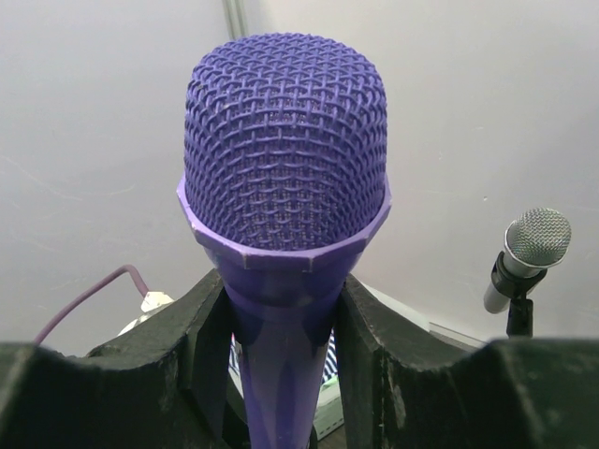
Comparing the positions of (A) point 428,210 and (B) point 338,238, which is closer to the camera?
(B) point 338,238

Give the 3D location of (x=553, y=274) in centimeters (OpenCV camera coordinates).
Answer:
(34.6, 6.8, 55.3)

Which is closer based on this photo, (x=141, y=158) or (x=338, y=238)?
(x=338, y=238)

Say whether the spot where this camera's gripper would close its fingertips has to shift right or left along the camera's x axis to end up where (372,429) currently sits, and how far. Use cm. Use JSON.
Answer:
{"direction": "right", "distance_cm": 1.8}

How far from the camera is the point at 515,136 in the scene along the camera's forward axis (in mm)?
533

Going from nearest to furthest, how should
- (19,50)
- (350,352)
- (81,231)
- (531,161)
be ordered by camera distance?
(350,352) < (531,161) < (19,50) < (81,231)

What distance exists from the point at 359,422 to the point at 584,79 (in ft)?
1.74

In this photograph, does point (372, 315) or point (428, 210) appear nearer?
point (372, 315)

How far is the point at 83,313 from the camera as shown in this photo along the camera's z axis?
27.96 inches

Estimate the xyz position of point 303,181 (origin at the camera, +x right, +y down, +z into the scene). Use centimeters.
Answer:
(0.1, -0.8, 7.4)

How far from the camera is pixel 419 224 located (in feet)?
2.25

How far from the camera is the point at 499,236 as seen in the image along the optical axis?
1.938 ft

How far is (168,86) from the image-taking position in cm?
74.6

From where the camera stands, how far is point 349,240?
3.25 inches

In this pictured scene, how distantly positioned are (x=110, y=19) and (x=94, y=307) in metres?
0.50

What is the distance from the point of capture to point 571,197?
0.51 meters

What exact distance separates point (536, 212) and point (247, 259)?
0.34 meters

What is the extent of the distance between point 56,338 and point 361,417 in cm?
76.3

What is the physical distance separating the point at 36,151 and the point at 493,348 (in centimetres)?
74.0

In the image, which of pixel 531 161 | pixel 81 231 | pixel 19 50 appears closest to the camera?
pixel 531 161

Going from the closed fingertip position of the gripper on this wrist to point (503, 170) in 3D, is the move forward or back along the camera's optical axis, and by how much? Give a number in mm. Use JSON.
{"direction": "forward", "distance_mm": 410}

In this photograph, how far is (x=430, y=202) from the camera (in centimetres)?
65.9

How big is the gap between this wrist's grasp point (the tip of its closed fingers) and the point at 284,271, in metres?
0.07

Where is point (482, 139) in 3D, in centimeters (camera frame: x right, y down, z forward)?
(25.3, -11.7, 56.5)

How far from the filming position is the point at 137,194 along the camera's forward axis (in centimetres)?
73.9

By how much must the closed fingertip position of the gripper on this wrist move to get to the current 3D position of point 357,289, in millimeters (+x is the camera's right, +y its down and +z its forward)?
(23, -1, -30)

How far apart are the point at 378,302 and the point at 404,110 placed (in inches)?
23.03
